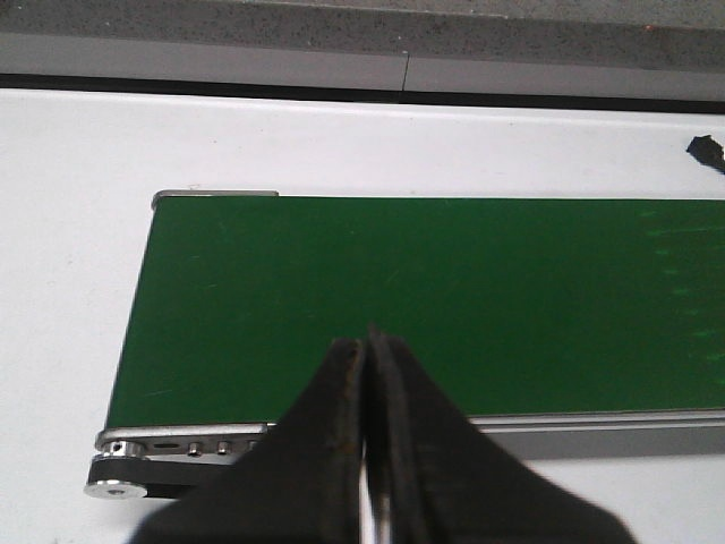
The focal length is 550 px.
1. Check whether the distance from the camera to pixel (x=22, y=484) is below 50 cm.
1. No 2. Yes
2
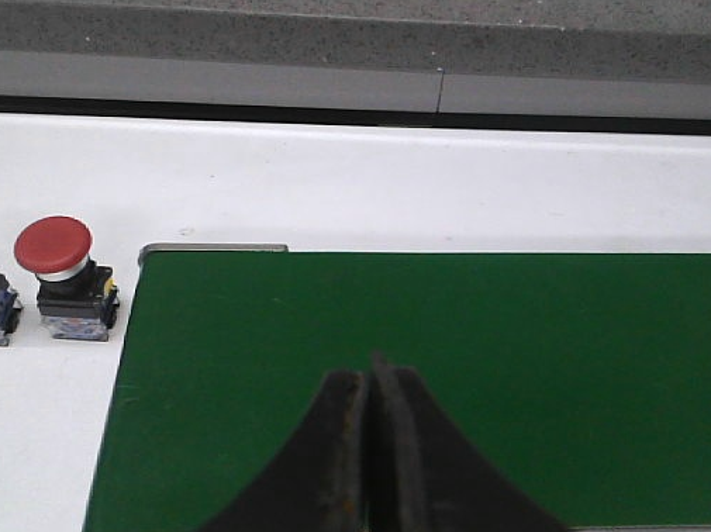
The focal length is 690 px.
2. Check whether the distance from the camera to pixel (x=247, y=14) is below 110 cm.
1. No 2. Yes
2
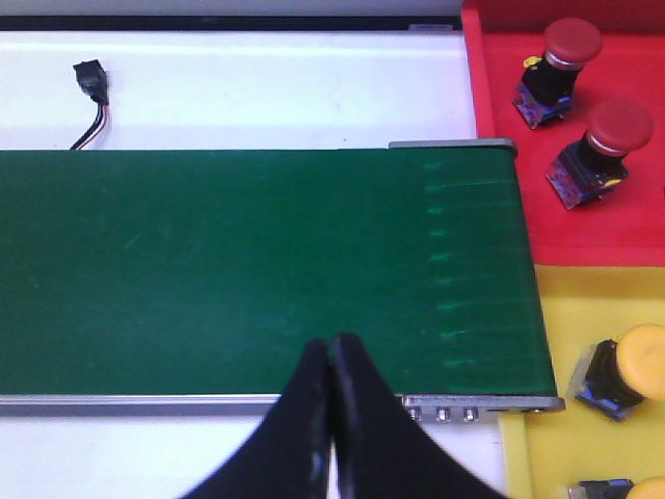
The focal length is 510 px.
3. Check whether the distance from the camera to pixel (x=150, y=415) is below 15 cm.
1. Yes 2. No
2
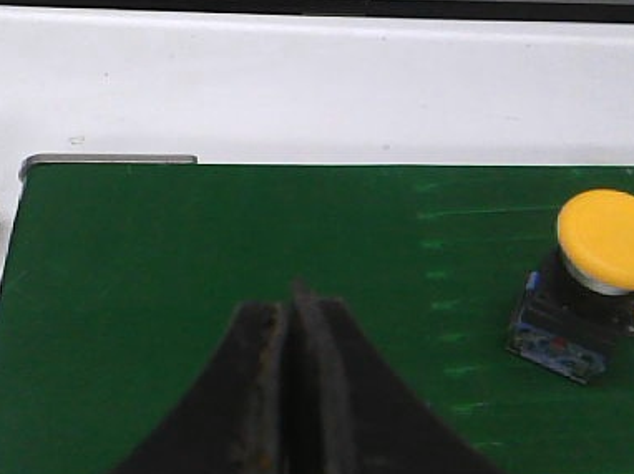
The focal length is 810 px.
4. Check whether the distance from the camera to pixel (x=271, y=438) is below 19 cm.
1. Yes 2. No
1
